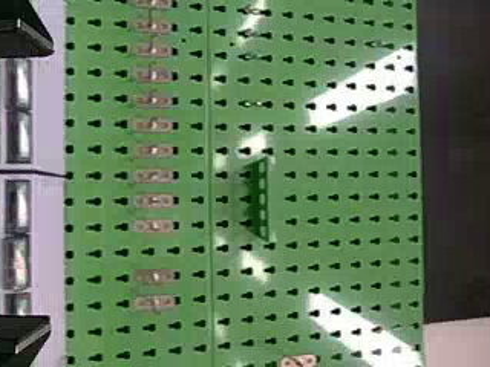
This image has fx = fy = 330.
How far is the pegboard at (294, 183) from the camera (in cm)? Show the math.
Physical size ≈ 75.7 cm
Edges: (68, 183), (420, 183)
Apparent size = 420 - 68 = 352 px
Distance from the camera = focal length · physical size / apparent size = 330 · 75.7 / 352 = 71.0 cm
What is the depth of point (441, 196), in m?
0.84
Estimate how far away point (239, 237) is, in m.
0.68
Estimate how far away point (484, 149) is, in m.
0.87
